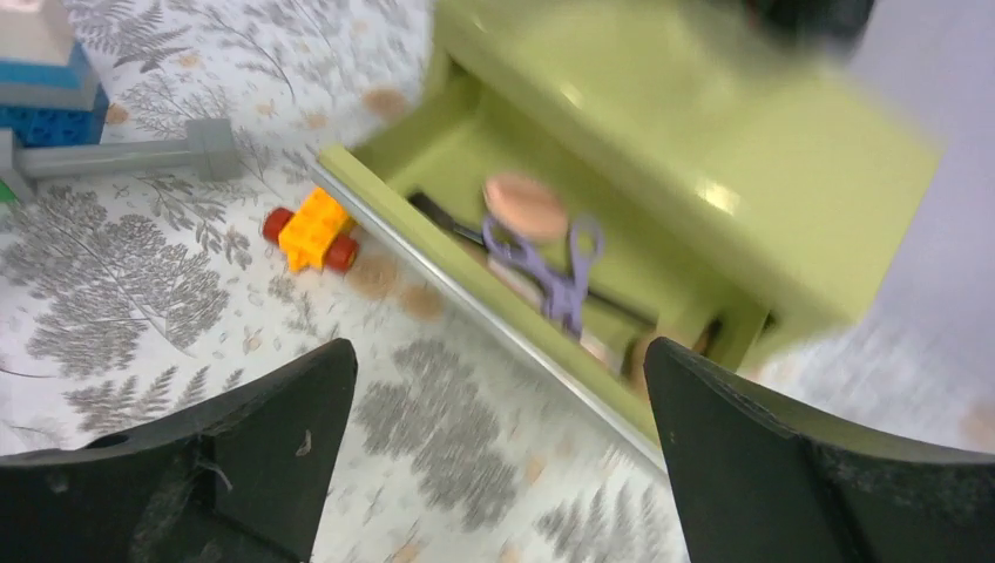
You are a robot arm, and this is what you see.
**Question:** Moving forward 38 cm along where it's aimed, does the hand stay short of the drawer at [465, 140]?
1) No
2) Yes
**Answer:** 1

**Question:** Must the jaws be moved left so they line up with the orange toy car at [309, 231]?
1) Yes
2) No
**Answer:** 1

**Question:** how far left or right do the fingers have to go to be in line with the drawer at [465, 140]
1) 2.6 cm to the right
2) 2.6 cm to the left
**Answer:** 2

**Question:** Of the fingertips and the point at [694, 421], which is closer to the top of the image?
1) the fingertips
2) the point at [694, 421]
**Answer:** 1

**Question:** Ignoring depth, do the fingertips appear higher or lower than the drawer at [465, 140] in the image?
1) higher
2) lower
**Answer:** 2

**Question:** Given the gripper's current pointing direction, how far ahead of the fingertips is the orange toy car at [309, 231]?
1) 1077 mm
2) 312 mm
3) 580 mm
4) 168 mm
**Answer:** 4

